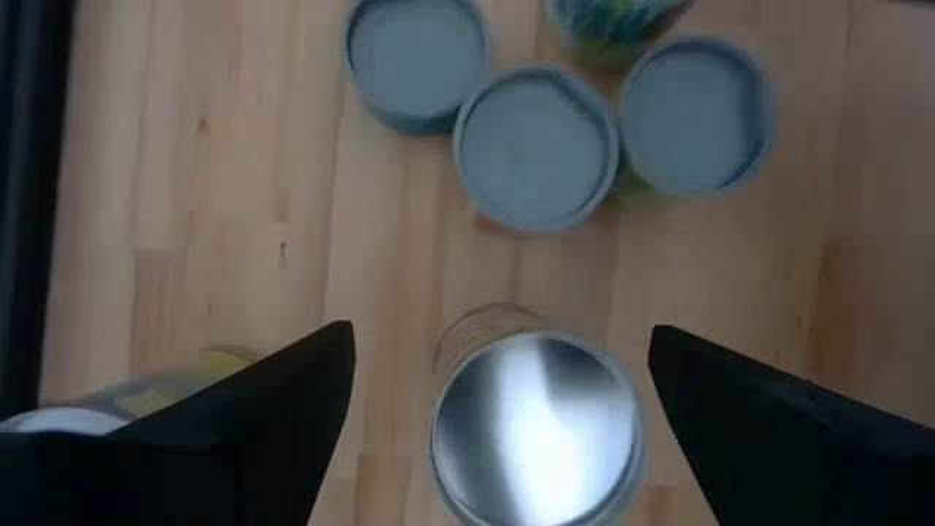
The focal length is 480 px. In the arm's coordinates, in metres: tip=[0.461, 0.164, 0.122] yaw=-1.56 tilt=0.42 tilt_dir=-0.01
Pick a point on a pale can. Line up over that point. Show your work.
Pale can: pixel (536, 425)
Spot straight below the gripper: (505, 340)
Error right in the image ≈ 0.009 m
Error up in the image ≈ -0.024 m
Image right, in the arm's axes = (cos(yaw), sin(yaw)) = (cos(-1.56), sin(-1.56)) = (0.011, -1.000)
Image up, in the arm's axes = (-sin(yaw), cos(yaw)) = (1.000, 0.011)
Move = error right * image right + error up * image up = 0.009 * (0.011, -1.000) + (-0.024) * (1.000, 0.011) = (-0.024, -0.009) m
Target = tip + move = (0.461, 0.164) + (-0.024, -0.009) = (0.437, 0.155) m
Length of the move = sqrt((-0.024)^2 + (-0.009)^2) = 0.026 m
Already lined up (within 0.02 m)? 0.026 >= 0.02, so no
